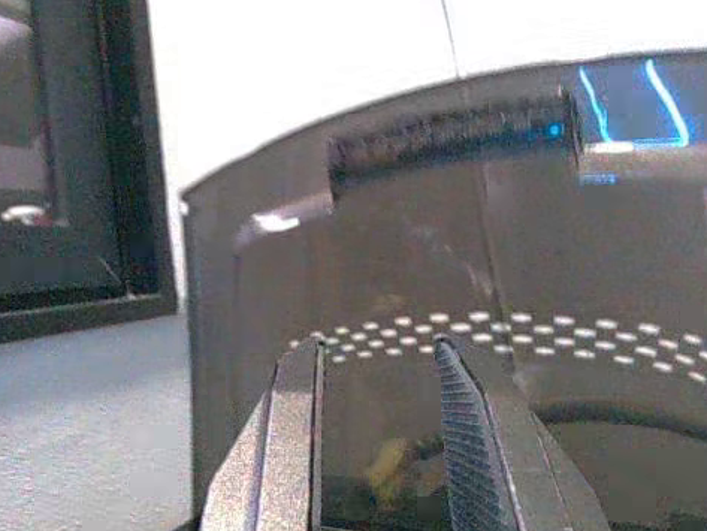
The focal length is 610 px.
Query: Say which is more distant from the camera: the spot at <120, 409> or the spot at <513, 471>.
Result: The more distant is the spot at <120, 409>.
Query: Could you estimate how far the spot at <36, 20> is from the camera?
Result: The depth is 625 millimeters.
Query: I'm trying to figure out if the spot at <488, 216> or the spot at <459, 436> is closer to the camera. Which?
Result: The spot at <459, 436>.
